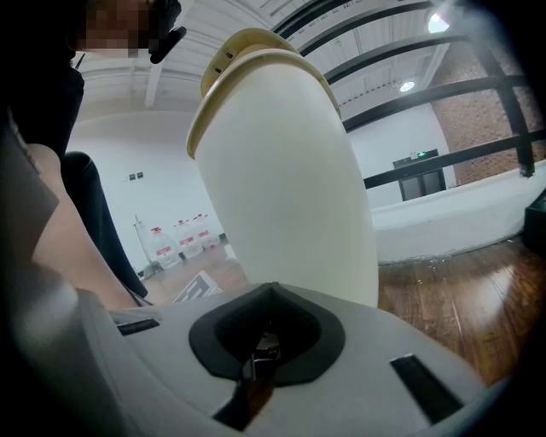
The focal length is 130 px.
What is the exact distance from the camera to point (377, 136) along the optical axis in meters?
3.58

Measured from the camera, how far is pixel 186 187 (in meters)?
1.99

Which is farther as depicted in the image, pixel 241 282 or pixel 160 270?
pixel 160 270

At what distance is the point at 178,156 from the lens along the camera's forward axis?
1.95 metres

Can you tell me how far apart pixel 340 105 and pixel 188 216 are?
699.6cm

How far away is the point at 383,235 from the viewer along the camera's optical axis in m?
0.30

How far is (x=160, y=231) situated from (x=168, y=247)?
0.882 feet

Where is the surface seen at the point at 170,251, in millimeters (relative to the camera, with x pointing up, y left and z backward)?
(-494, 1437, -1503)

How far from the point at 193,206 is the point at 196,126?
2.26 m

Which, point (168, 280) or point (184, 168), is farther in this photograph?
point (184, 168)

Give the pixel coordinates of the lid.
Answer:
(255, 41)

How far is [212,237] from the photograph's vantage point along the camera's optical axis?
199.6 cm

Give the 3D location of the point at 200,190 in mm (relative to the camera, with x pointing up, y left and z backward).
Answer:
(466, 1313, -2142)

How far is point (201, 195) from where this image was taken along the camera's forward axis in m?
2.15

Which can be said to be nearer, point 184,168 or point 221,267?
point 221,267

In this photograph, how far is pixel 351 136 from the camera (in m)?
4.22

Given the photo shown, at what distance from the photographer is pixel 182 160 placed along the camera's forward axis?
6.569 feet

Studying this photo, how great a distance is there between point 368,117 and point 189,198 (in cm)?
243.6
